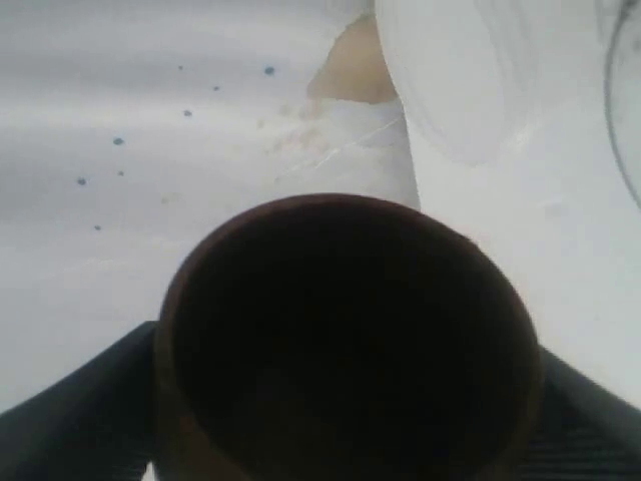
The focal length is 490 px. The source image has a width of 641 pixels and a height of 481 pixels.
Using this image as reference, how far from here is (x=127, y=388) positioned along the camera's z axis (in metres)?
0.09

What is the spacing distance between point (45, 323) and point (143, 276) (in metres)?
0.13

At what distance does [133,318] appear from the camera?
677 mm

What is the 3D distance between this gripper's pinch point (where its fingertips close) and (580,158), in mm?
324

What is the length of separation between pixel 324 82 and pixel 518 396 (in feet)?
1.85

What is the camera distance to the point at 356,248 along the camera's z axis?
0.11 m

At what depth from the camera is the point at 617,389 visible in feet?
1.46

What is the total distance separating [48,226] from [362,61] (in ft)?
1.39

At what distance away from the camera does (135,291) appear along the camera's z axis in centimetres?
65.9

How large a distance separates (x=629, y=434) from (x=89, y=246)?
621 millimetres

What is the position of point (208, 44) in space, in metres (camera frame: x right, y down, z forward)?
(-0.121, -0.189, 0.539)

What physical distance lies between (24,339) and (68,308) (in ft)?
0.22

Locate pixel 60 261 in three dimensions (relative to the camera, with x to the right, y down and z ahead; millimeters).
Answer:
(-311, 51, 597)

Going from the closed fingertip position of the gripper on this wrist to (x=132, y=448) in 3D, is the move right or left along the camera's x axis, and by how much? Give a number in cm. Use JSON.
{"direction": "left", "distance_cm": 3.8}

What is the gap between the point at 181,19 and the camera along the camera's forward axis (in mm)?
515

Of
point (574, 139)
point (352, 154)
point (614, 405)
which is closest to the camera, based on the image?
point (614, 405)

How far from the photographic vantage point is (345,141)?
0.68 m

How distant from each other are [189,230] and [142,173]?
0.10 metres

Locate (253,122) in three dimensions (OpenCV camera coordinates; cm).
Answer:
(-8.2, -11.9, 61.0)

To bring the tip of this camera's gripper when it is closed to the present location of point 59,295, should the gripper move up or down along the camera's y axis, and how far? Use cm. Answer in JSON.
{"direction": "down", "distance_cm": 6.3}

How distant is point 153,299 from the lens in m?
0.68

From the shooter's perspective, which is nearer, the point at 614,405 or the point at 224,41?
the point at 614,405

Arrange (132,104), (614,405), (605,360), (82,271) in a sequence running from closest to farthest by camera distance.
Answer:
(614,405) < (605,360) < (132,104) < (82,271)

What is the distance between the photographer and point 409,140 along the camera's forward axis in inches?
25.82

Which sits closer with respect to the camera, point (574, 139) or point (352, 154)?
point (574, 139)

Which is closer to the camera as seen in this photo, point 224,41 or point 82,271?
point 224,41

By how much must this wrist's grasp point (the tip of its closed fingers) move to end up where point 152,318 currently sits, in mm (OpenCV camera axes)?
(-238, 109, 581)
